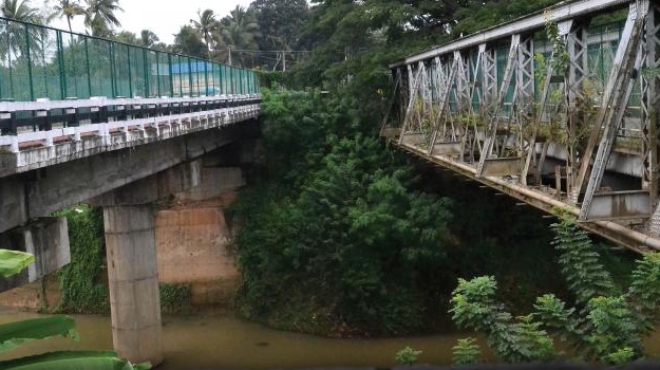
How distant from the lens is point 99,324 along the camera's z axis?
24.3 meters

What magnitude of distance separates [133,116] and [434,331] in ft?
33.2

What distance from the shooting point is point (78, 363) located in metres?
4.12

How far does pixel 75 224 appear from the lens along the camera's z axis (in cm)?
2613

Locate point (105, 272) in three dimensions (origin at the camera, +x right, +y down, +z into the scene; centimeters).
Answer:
(-778, 301, 2591)

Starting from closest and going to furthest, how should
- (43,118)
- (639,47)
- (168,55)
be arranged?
(639,47), (43,118), (168,55)

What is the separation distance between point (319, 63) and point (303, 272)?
26.5ft

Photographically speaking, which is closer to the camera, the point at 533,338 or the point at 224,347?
the point at 533,338

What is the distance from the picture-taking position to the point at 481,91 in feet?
52.0

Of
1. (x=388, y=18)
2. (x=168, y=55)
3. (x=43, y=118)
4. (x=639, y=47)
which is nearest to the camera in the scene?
(x=639, y=47)

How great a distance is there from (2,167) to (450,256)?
14.9 m

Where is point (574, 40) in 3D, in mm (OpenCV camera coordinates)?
(3087, -1818, 9486)

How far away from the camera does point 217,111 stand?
2049 centimetres

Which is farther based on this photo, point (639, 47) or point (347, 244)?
point (347, 244)

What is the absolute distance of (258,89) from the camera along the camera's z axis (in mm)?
35990

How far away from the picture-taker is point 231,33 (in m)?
44.5

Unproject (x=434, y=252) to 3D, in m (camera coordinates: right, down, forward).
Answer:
(2.70, 1.73, 19.49)

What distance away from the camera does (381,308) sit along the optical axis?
20046mm

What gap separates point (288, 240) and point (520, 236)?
267 inches

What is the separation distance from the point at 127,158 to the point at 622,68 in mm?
10299

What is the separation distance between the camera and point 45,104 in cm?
1017

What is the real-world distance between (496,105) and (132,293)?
11.0 metres

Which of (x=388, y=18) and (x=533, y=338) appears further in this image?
(x=388, y=18)
